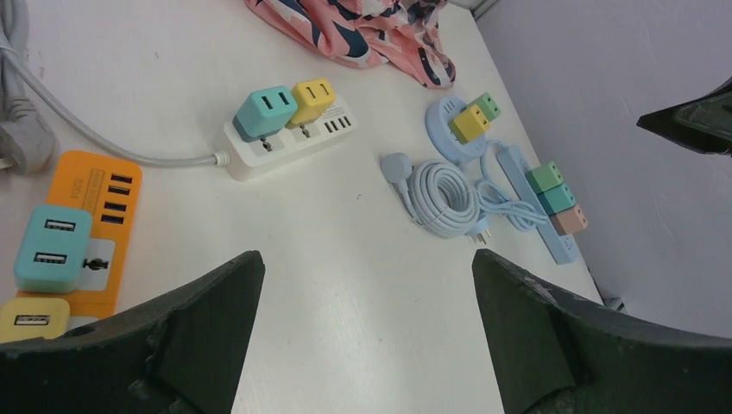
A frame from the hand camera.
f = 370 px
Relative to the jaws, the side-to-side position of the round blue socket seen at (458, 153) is thirteen centimetres to the right.
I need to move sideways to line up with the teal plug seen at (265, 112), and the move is eight centimetres to the left.
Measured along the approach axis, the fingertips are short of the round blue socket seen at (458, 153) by thirty-three centimetres.
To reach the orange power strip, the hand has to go left.
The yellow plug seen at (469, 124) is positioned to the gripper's right.
